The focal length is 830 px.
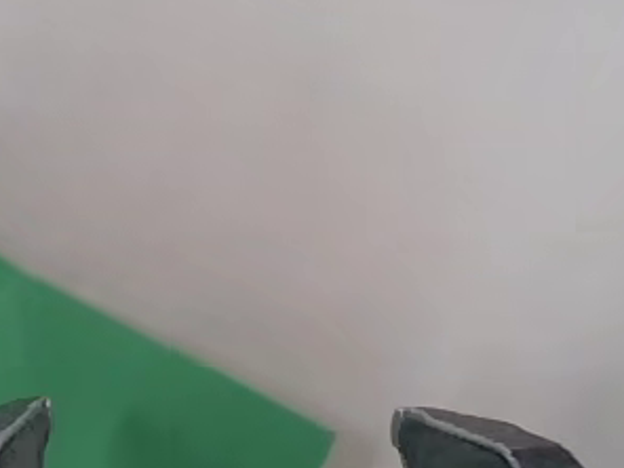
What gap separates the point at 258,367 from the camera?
139mm

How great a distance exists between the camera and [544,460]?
0.077 metres

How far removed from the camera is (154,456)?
0.128 meters

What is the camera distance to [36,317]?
0.146 metres

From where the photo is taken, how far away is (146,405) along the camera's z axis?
0.134 meters
